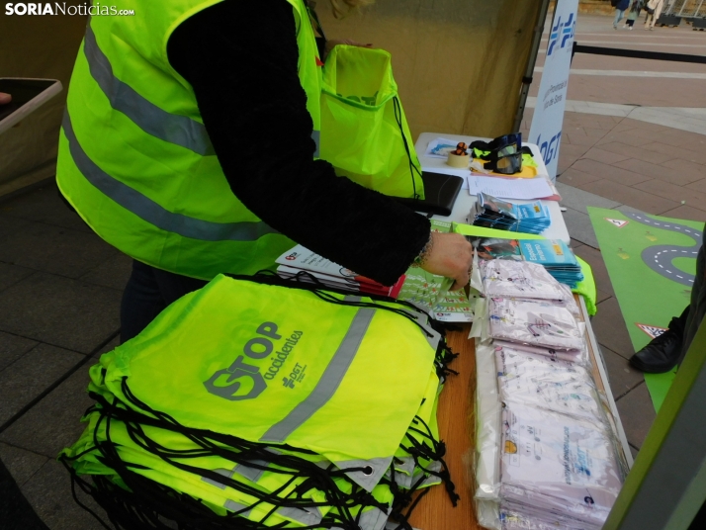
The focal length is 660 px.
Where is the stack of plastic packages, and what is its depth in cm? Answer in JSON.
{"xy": [537, 406], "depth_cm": 122.8}
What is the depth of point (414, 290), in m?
1.54
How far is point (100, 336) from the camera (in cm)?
259.1
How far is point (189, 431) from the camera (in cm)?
109.2
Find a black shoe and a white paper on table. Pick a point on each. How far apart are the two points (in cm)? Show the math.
Black shoe: pixel (659, 354), depth ≈ 260.0 cm
White paper on table: pixel (510, 187), depth ≈ 216.9 cm
Gap in the image plane ≈ 92.3 cm
Depth gap = 260.0 − 216.9 = 43.1 cm
Straight-line distance = √(gap in the image plane² + depth gap²) = √(92.3² + 43.1²) = 101.9 cm
